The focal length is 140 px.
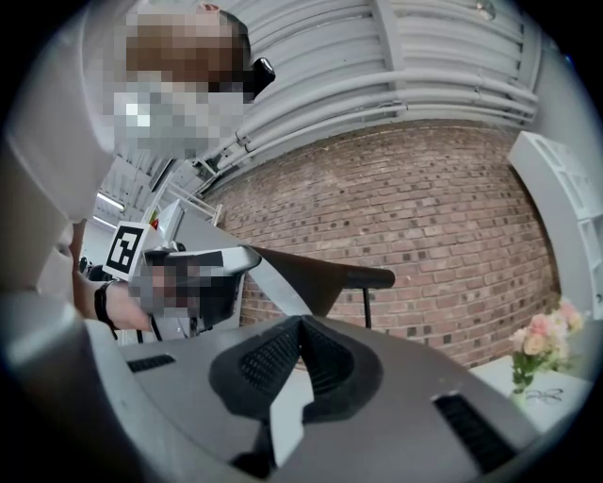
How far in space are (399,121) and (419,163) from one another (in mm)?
629

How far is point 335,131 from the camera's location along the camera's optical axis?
118.8 cm

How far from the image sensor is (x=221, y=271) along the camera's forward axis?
14.0 centimetres

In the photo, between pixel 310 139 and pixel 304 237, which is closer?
pixel 304 237

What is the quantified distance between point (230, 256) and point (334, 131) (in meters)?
1.560

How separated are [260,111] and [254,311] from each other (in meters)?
1.907

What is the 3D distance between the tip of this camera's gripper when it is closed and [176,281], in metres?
0.118

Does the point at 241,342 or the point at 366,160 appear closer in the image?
the point at 241,342

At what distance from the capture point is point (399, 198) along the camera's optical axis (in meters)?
0.714

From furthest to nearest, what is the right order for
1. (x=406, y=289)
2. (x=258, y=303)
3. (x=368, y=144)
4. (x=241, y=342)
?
(x=368, y=144)
(x=258, y=303)
(x=406, y=289)
(x=241, y=342)

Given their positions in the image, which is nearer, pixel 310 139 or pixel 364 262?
pixel 364 262

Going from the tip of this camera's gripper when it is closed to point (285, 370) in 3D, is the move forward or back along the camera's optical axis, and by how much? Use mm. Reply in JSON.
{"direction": "back", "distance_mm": 27}

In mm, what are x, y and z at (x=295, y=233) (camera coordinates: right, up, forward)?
(-47, 43, 929)

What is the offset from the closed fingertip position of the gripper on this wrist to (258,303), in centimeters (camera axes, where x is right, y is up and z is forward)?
(-27.7, -35.6, 75.5)

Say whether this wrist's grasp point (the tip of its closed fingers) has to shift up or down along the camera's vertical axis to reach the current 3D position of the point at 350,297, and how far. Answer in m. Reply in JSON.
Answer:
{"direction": "down", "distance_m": 0.228}

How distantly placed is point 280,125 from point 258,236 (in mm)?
1030

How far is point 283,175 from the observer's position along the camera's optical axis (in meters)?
1.224

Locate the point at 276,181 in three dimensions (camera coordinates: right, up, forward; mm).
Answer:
(-236, 531, 1232)

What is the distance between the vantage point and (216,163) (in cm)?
153.2

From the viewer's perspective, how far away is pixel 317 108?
97.2 cm

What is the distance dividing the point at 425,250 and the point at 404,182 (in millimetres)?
435

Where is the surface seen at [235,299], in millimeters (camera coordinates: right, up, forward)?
(-91, -80, 175)

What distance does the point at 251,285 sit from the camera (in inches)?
36.90

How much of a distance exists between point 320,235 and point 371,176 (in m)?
0.520

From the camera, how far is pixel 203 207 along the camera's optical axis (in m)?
1.259

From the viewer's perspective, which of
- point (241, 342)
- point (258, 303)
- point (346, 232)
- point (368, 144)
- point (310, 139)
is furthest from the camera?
point (310, 139)

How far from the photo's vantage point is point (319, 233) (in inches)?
33.65
